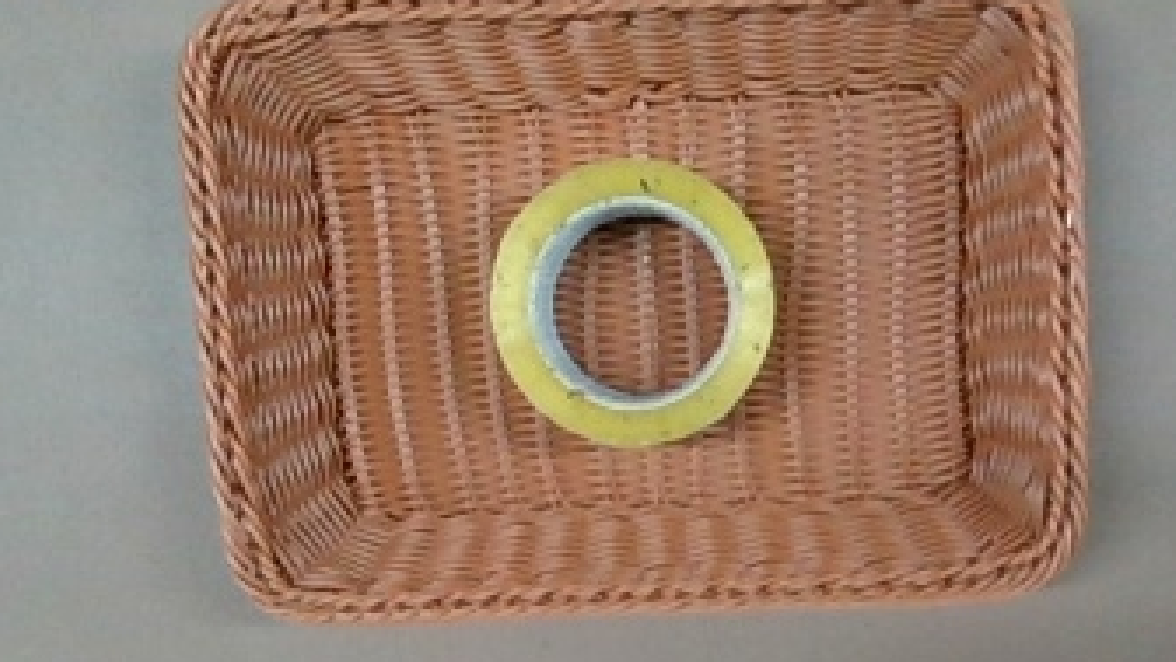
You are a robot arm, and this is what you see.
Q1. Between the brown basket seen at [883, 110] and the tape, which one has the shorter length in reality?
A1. The tape

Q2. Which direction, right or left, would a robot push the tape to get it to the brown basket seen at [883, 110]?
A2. Right

